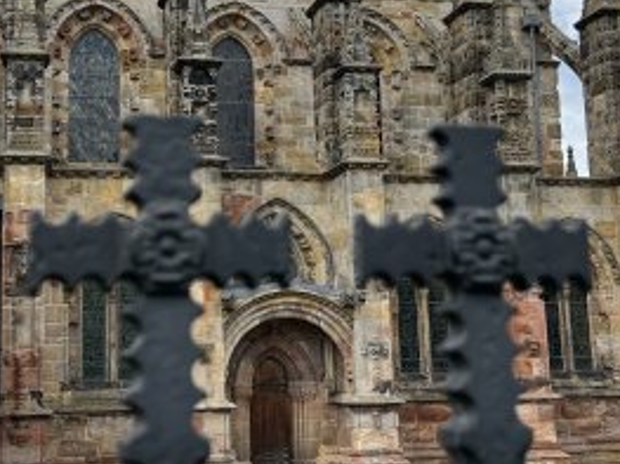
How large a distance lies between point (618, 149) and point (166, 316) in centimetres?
2403

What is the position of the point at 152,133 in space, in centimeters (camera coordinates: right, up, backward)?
(-38, 24, -270)

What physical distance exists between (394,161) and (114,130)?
273 inches

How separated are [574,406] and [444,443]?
887 inches

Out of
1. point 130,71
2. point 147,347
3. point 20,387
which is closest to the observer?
point 147,347

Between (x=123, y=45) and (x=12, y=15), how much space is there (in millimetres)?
5516

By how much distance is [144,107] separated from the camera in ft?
89.0

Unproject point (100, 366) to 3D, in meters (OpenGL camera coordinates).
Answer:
(-4.03, -2.57, -21.87)

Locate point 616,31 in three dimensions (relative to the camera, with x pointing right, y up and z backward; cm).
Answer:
(699, 458, -2599)

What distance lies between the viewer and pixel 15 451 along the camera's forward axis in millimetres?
19493

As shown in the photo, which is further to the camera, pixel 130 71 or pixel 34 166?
pixel 130 71

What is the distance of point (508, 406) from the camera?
2837mm

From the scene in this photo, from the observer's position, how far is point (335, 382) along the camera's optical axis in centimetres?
2235

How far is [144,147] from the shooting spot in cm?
269

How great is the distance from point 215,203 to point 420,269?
18.7 m

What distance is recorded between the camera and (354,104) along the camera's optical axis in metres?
23.0

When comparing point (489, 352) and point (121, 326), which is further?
point (121, 326)

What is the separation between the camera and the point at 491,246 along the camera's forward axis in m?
2.85

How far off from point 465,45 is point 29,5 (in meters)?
10.3

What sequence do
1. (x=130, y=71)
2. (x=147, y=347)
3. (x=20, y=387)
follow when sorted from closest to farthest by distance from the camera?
1. (x=147, y=347)
2. (x=20, y=387)
3. (x=130, y=71)

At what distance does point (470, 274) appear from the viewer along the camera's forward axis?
2855mm

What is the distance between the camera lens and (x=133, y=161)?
270 centimetres

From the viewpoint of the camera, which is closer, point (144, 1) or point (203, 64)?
point (203, 64)
